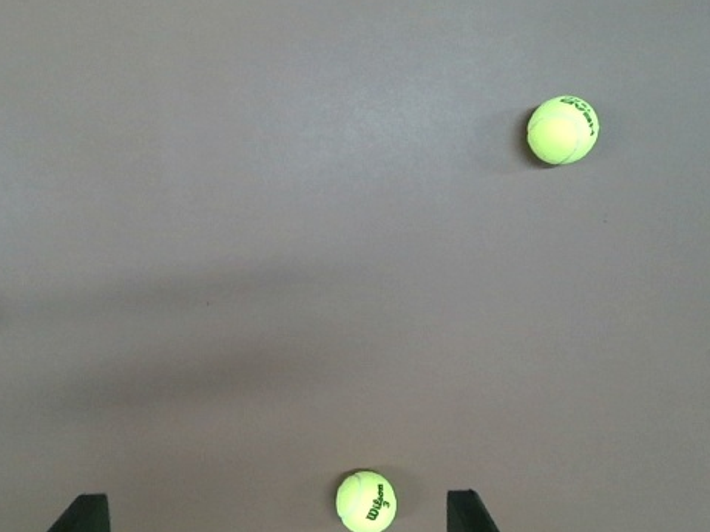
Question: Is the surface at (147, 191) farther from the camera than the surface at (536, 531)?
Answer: Nope.

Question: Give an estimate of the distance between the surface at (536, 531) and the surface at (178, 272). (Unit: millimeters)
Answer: 530 mm.

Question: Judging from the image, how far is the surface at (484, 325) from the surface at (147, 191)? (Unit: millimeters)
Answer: 400 mm.

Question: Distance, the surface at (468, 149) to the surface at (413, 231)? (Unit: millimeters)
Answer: 103 mm.

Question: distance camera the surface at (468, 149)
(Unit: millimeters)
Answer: 623 mm.

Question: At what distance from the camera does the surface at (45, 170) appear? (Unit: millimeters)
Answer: 593 mm.

